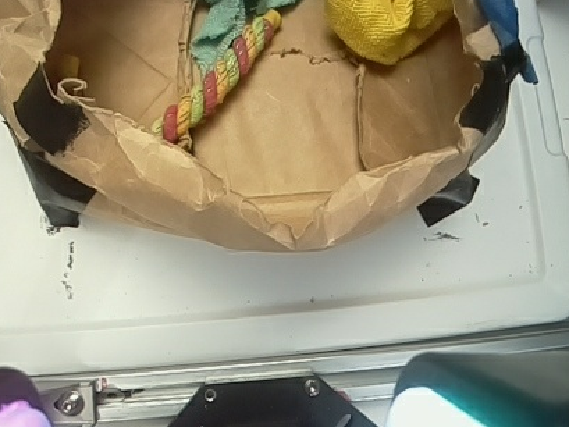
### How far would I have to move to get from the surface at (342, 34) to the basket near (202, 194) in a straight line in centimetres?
The distance is about 16.5 cm.

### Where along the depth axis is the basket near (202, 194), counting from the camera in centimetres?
Somewhere near 16.9 cm.

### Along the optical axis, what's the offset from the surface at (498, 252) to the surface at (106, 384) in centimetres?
-4.4 cm, approximately.

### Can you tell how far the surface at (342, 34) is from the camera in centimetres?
It's about 28.3 cm away.

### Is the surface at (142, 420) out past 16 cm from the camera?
Yes

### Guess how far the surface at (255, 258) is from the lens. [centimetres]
Estimated at 28.4 cm.

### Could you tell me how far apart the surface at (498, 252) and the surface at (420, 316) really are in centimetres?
6.5 cm

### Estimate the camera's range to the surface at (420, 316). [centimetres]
29.3 cm, roughly.

